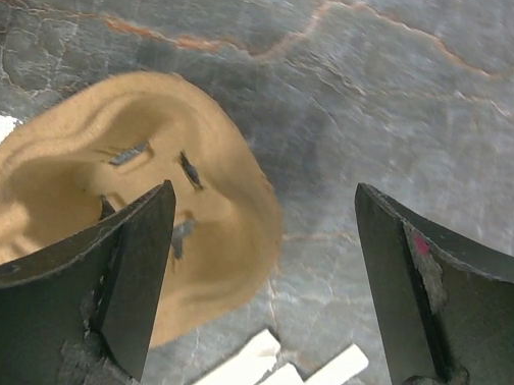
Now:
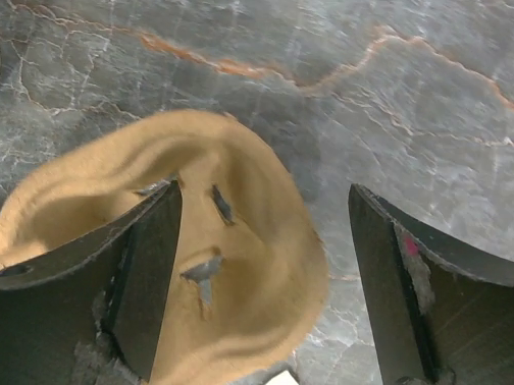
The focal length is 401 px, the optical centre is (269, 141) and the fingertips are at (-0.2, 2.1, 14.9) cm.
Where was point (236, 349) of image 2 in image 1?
[203, 295]
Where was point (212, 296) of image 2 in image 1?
[183, 252]
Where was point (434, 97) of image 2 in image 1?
[382, 57]
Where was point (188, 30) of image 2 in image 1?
[146, 10]
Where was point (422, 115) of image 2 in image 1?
[372, 75]
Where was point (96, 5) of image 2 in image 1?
out of view
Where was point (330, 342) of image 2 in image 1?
[307, 301]
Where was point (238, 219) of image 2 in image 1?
[205, 182]
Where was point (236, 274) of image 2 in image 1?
[206, 233]
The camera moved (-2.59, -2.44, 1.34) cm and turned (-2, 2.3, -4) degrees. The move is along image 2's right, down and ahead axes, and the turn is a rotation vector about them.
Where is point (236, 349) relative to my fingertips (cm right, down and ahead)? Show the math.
Same point in image 1: (203, 295)
Lens distortion: small
With the camera's turn undone = (203, 295) rotated by (2, -2.3, 4) degrees = (177, 275)
Disparity in y = 275 - 349 = -74 px
Pixels from centre = 275 - 141 = 134 px
Depth = (focal length * move down - pixels from centre * move ahead) / disparity = (401 * (-2.44) - 134 * 1.34) / (-74) = (-978.44 - 179.56) / (-74) = -1158 / (-74) = 15.6 cm
Right of the camera: about -1.3 cm
Down from the camera: about 8.2 cm
From the fingertips = (right, down, depth) - fingertips = (-1.3, 8.2, 15.6) - (-0.2, 2.1, 14.9) = (-1.1, 6.1, 0.7) cm
Between the fingers? no
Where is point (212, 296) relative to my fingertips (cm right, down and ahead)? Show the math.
Same point in image 1: (183, 252)
Lens distortion: small
With the camera's turn undone = (183, 252) rotated by (2, -2.3, 4) degrees = (160, 231)
Disparity in y = 231 - 296 = -65 px
Pixels from centre = 231 - 141 = 90 px
Depth = (focal length * move down - pixels from centre * move ahead) / disparity = (401 * (-2.44) - 90 * 1.34) / (-65) = (-978.44 - 120.6) / (-65) = -1099.04 / (-65) = 16.9 cm
Right of the camera = (x - centre x) * depth / focal length = (212 - 269) * 16.9 / 401 = -2.4 cm
Down from the camera = (y - centre y) * depth / focal length = (296 - 141) * 16.9 / 401 = 6.5 cm
From the fingertips = (right, down, depth) - fingertips = (-2.4, 6.5, 16.9) - (-0.2, 2.1, 14.9) = (-2.2, 4.4, 2.0) cm
Between the fingers? no
